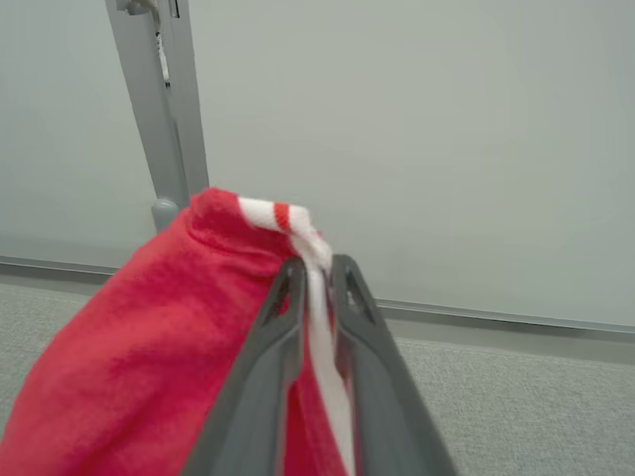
Straight-line distance, pixel column 286, row 120 to pixel column 513, row 223? [cm] No need to be exact.
about 32 cm
Pixel column 400, row 295 and pixel column 608, row 8: distance? [cm] No need to be exact.
about 42 cm
What's the depth of pixel column 608, row 8 in this frame? [cm] No need to be exact.
about 33 cm
